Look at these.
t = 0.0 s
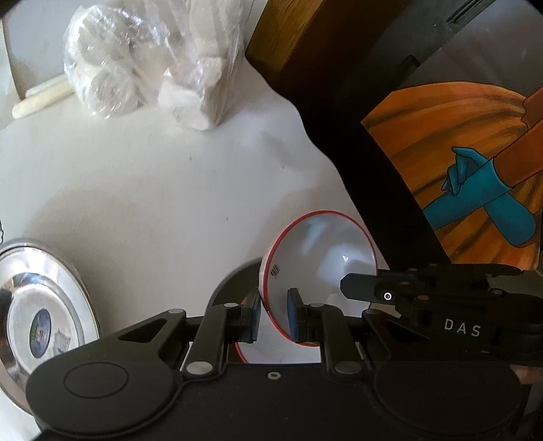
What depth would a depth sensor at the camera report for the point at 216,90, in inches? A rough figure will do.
8 in.
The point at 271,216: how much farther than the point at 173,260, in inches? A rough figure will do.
2 in.
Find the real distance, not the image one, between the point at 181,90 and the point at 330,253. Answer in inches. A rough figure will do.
8 in.
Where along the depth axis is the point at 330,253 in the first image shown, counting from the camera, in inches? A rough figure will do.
7 in.
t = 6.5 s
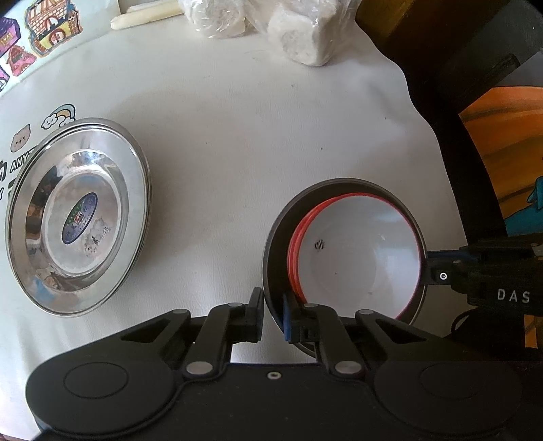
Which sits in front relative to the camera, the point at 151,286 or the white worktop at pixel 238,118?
The point at 151,286.
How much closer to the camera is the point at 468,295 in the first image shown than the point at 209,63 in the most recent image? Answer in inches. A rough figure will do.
5 in.
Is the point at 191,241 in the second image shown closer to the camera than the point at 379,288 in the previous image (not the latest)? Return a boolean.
False
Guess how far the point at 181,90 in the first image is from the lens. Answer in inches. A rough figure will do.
8 in.
